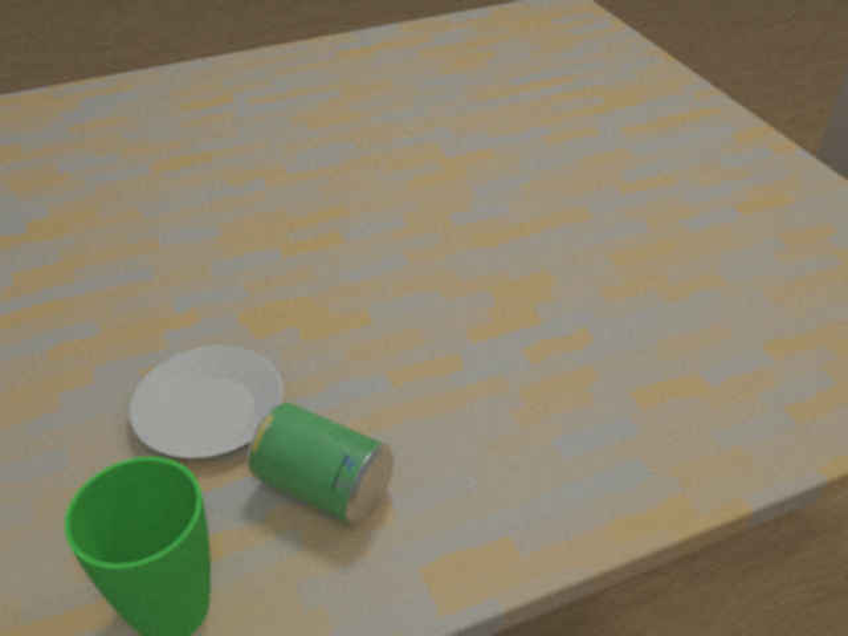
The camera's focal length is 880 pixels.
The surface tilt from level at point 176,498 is 85°.
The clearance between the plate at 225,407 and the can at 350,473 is 2.2 centimeters.
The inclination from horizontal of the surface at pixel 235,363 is 32°.
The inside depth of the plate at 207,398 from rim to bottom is 1.7 centimeters.
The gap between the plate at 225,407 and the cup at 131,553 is 10.3 centimeters.
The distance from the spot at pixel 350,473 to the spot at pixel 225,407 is 20.2 centimeters.
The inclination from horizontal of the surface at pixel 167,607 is 83°.
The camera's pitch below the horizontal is 42°.
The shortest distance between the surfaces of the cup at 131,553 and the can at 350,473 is 8.3 centimeters.
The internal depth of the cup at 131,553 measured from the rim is 13.1 centimeters.
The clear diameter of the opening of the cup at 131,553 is 8.7 centimeters.
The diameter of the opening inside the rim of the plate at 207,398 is 14.2 centimeters.
